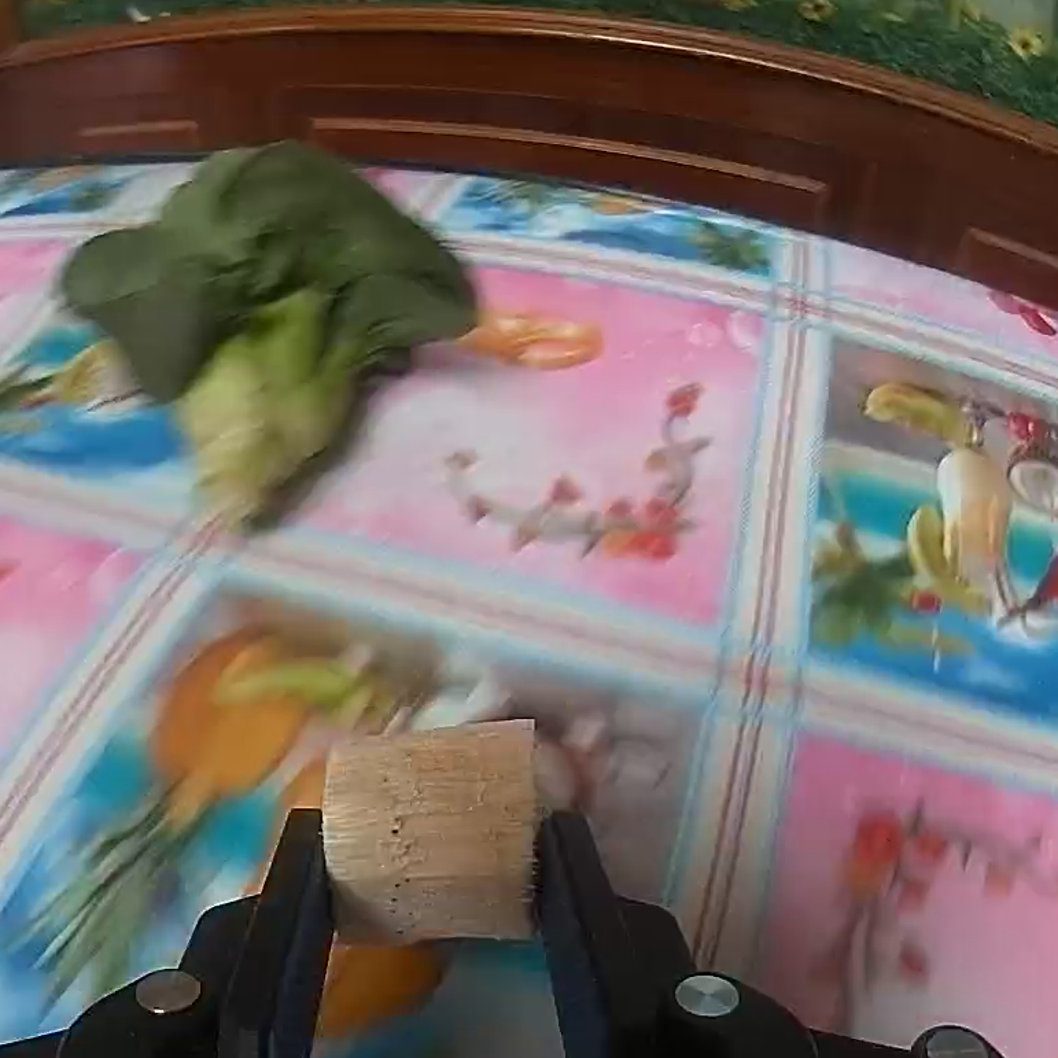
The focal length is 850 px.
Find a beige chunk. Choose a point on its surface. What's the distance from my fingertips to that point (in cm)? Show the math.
Where the fingertips would meet: at (433, 846), depth ≈ 12.9 cm
Beige chunk: at (430, 822), depth ≈ 10.3 cm
Forward = object depth − fingertip depth = 10.3 − 12.9 = -2.6 cm
Right of the fingertips ≈ -0.1 cm
Down from the fingertips ≈ -1.0 cm
Distance = √(forward² + right² + down²) = √((-2.6)² + (-0.1)² + (-1.0)²) = 2.8 cm
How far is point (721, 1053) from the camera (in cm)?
6.4
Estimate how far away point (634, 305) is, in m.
0.257
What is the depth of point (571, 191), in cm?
29.8
